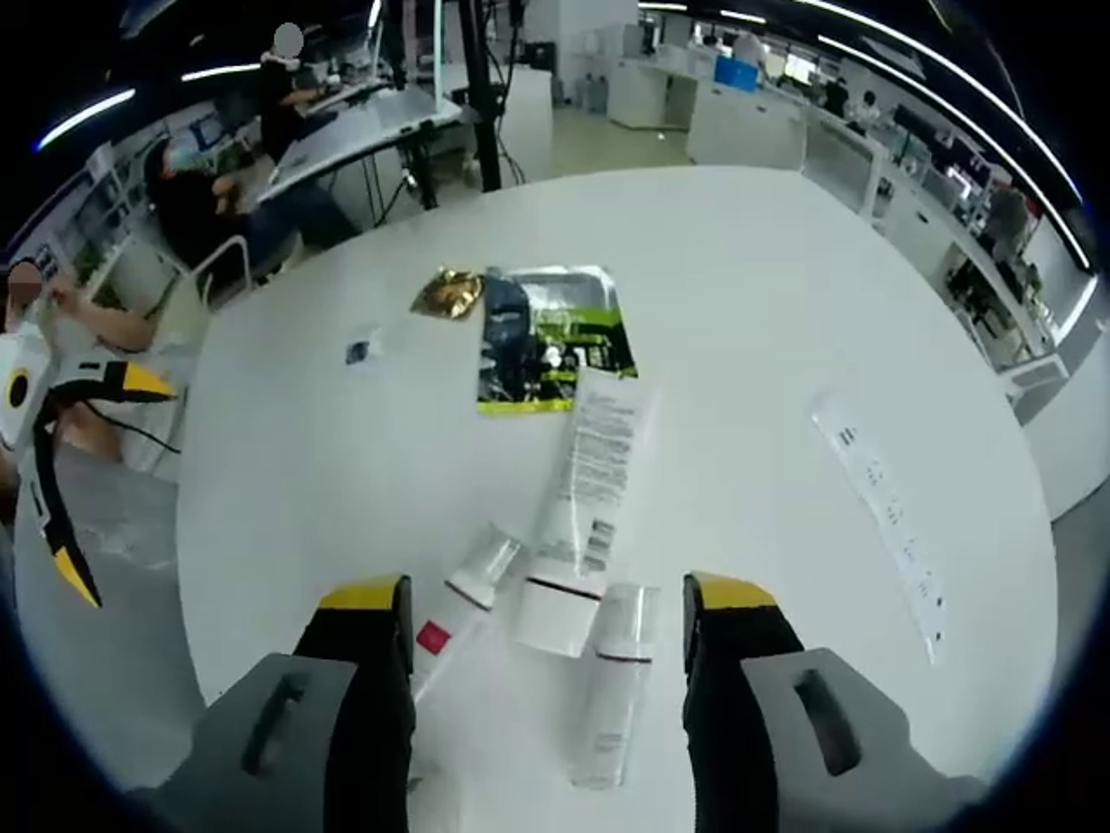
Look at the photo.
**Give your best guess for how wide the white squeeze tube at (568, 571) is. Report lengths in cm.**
4.1 cm.

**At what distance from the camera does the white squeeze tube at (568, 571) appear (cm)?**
17.3 cm.

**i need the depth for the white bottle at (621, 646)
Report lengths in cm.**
15.5 cm.

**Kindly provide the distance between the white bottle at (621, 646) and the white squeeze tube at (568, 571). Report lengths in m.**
0.048 m.

